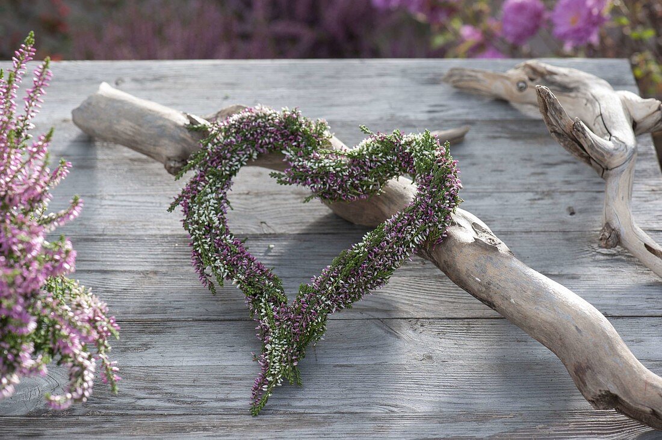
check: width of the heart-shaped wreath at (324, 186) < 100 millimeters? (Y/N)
N
